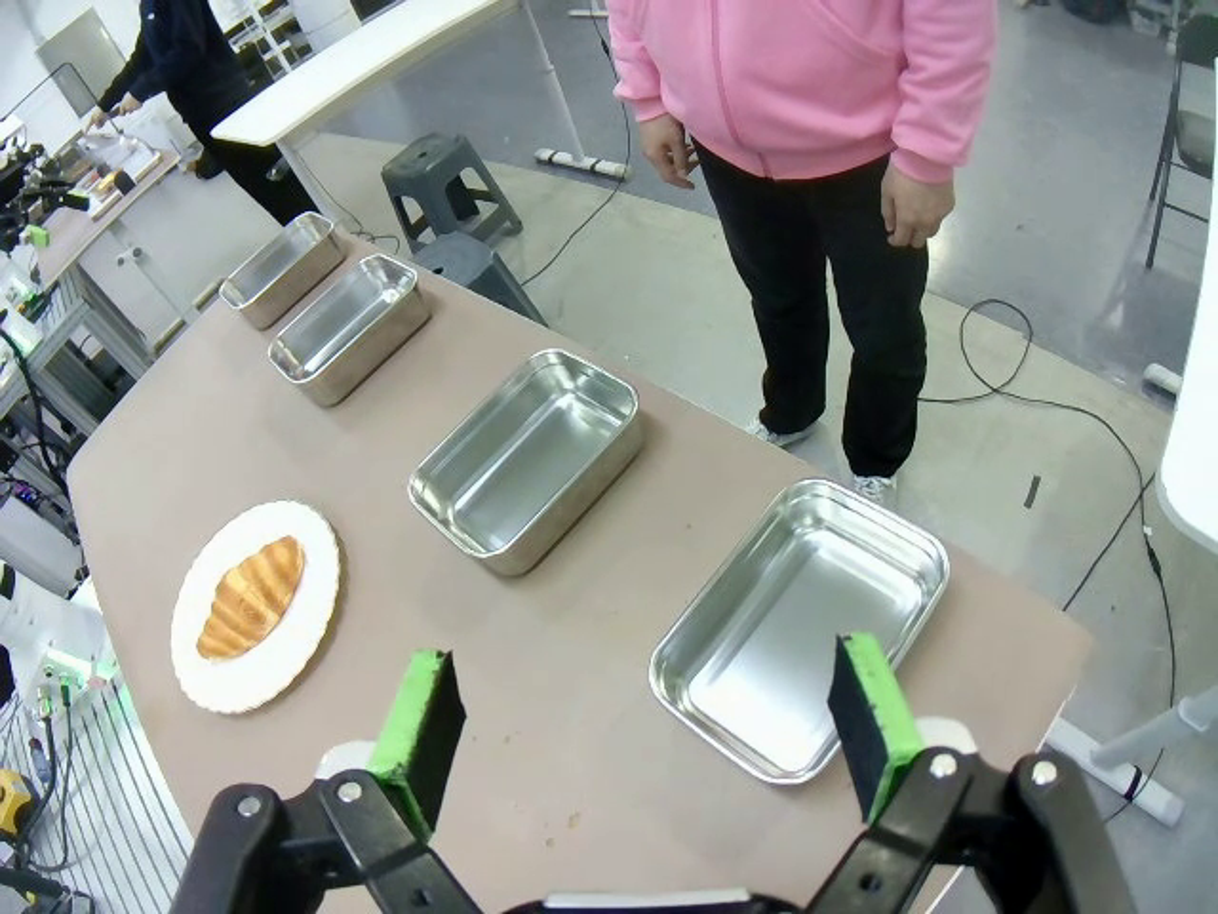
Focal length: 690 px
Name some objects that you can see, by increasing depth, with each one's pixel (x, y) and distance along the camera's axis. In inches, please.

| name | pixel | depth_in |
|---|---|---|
| white table | [1188, 492] | 16.4 |
| rectangular metal tray | [748, 663] | 17.8 |
| white plate | [248, 682] | 21.1 |
| croissant | [250, 598] | 22.1 |
| rectangular metal tray | [545, 446] | 23.8 |
| rectangular metal tray | [366, 315] | 31.2 |
| rectangular metal tray | [305, 250] | 37.2 |
| white table | [290, 111] | 60.8 |
| gray plastic stool | [457, 258] | 64.1 |
| gray plastic stool | [429, 172] | 83.7 |

